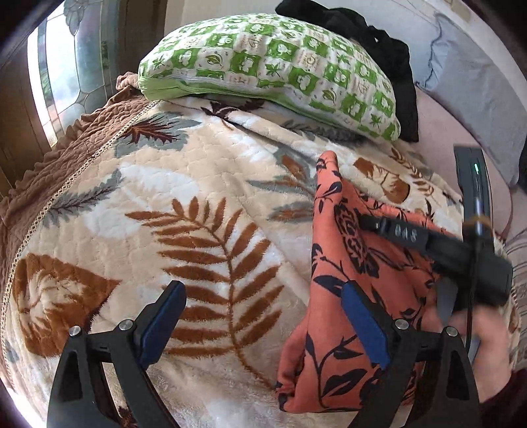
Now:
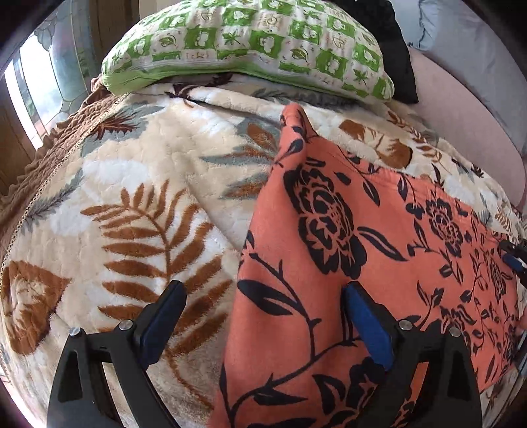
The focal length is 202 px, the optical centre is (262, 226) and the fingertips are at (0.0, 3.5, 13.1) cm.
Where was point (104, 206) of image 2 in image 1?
[154, 212]
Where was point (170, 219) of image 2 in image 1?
[228, 233]
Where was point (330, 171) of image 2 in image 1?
[350, 206]
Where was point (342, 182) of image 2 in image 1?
[356, 215]
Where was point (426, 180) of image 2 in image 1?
[419, 213]
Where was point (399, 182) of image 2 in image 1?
[398, 215]
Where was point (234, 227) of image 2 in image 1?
[281, 244]
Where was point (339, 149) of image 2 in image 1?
[354, 189]
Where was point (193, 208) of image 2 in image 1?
[253, 227]
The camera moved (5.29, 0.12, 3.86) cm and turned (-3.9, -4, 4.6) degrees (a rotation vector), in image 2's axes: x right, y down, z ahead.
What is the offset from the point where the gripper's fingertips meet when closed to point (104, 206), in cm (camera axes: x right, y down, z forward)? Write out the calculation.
Same point in image 1: (154, 212)
Lens distortion: too large to triangulate
Depth ~ 14.5 cm
Right of the camera ~ -14.7 cm
Down from the camera ~ -1.9 cm
From the fingertips = (right, down, depth) - fingertips = (-14.7, -1.9, 14.5) - (0.0, 3.5, 13.1) = (-14.7, -5.4, 1.4) cm
Between the fingers? no
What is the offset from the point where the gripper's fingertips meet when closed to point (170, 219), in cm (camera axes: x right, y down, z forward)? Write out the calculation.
Same point in image 1: (228, 233)
Lens distortion: too large to triangulate
Depth ~ 14.4 cm
Right of the camera ~ -7.1 cm
Down from the camera ~ -0.6 cm
From the fingertips = (right, down, depth) - fingertips = (-7.1, -0.6, 14.4) - (0.0, 3.5, 13.1) = (-7.1, -4.1, 1.3) cm
Between the fingers? no
